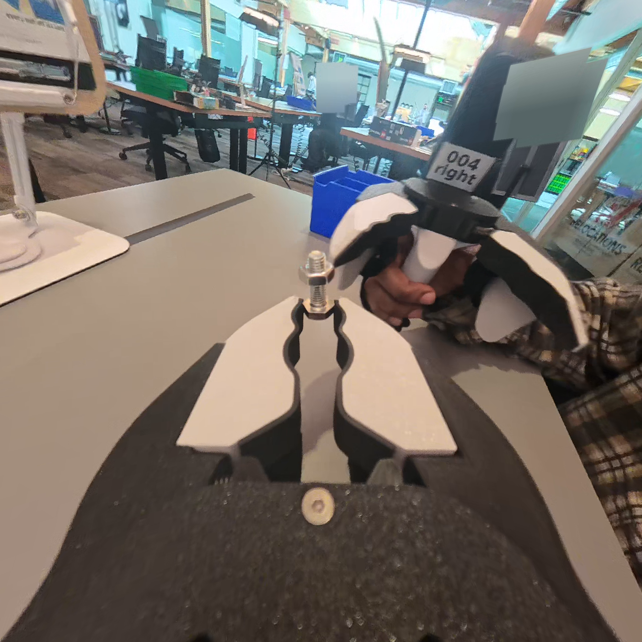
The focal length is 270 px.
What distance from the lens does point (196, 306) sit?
0.310m

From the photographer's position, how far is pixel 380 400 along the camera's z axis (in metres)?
0.075

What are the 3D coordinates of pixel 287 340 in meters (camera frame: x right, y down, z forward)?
(-0.012, 0.007, 0.096)

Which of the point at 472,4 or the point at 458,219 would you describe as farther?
the point at 472,4

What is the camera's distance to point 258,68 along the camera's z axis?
3.562 m

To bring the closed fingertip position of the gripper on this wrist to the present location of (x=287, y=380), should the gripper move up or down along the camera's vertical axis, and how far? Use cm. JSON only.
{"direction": "down", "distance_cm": 2.8}

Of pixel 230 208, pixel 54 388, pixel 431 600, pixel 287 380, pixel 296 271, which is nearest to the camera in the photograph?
pixel 431 600

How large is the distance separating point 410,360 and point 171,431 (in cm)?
7.1

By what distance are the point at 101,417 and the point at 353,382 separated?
21.5cm

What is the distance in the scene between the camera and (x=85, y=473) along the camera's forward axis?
171 millimetres

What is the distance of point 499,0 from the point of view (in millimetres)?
4176

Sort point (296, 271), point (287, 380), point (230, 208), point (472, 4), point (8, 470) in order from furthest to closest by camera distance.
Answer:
point (472, 4) > point (230, 208) > point (296, 271) > point (8, 470) > point (287, 380)

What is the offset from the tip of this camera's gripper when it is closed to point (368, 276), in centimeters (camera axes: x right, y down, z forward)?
(3.7, -2.4, 5.9)

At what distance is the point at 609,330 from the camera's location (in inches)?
12.63

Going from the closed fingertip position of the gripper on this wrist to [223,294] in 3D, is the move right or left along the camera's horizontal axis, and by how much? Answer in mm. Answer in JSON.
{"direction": "left", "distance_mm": 121}

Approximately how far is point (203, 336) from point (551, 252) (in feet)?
14.718

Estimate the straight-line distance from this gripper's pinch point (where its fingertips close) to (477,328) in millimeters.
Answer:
123

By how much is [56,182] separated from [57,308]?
2.827 metres

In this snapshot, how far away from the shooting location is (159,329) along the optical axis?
273mm

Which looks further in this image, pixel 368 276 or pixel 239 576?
pixel 368 276

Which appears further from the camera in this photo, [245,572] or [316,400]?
[316,400]

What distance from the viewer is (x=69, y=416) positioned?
194 mm

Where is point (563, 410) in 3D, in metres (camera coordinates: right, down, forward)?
(0.312, 0.115, 0.347)

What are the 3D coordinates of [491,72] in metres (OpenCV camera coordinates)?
(0.099, -0.144, 0.156)

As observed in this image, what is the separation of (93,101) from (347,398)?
0.451m

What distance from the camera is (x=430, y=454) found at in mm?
63

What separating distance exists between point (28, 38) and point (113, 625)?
434 mm
